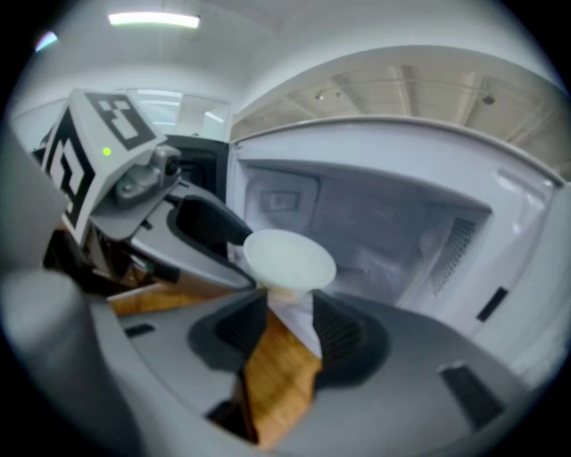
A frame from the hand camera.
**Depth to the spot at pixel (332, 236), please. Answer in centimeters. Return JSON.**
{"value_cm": 38.5}

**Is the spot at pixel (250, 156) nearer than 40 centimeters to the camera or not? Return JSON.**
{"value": true}

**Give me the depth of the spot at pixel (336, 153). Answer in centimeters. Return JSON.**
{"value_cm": 8.7}

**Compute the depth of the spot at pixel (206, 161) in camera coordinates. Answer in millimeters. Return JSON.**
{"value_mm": 179}

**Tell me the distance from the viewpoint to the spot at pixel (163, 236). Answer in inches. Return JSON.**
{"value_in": 2.7}

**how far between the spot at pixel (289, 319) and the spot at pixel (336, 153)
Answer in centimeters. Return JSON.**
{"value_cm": 19.7}

